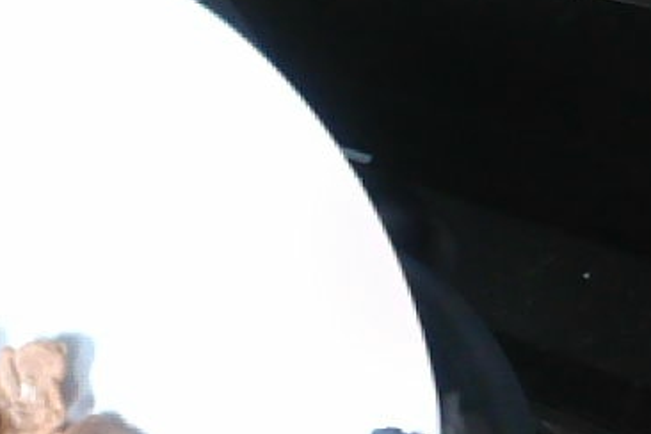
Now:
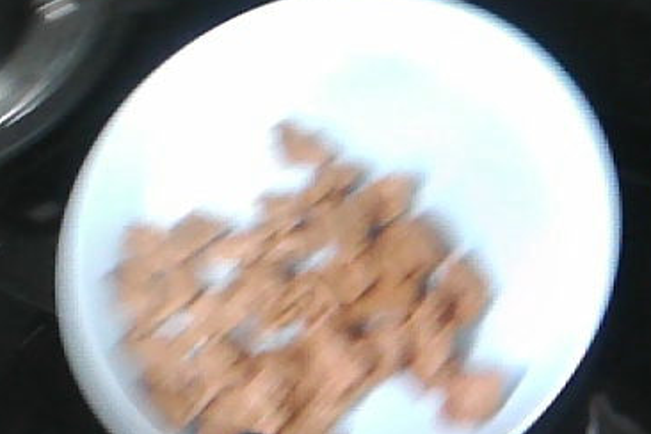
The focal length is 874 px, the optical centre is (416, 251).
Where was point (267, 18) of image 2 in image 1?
out of view
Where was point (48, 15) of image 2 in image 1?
out of view
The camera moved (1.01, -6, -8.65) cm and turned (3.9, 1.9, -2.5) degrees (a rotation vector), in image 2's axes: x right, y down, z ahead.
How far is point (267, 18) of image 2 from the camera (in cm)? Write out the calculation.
Same point in image 1: out of view, so can't triangulate
Estimated depth ≈ 32.9 cm
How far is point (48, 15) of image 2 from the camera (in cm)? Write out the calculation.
Same point in image 1: out of view, so can't triangulate
Estimated depth ≈ 35.0 cm
